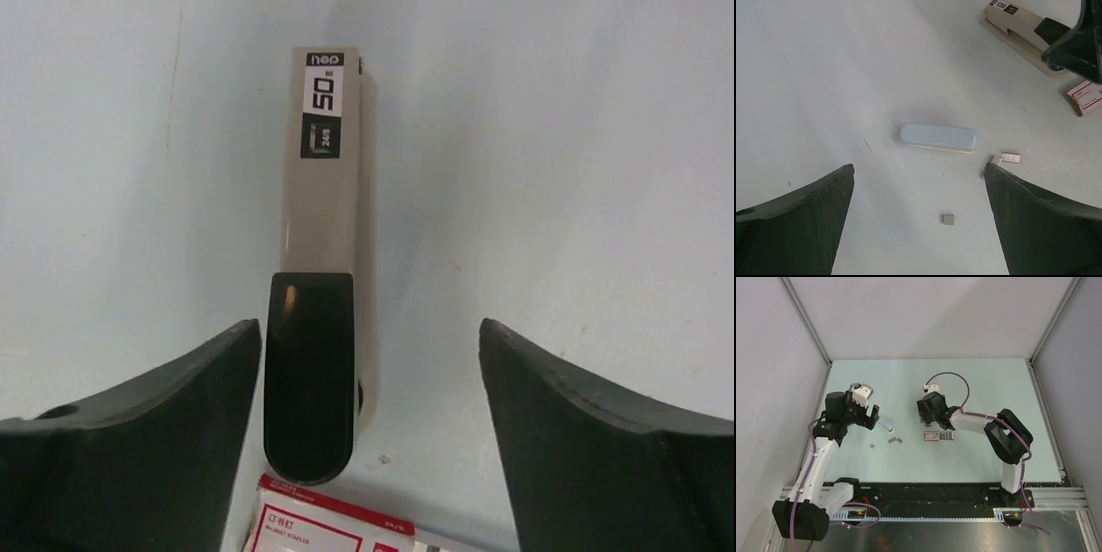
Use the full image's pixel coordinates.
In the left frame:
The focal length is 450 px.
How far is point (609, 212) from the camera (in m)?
0.178
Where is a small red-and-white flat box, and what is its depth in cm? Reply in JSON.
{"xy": [334, 524], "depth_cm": 17.6}
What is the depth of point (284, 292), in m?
0.131
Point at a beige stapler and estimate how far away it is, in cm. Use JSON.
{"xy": [324, 195], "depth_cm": 14.1}
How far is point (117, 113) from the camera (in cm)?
19.1
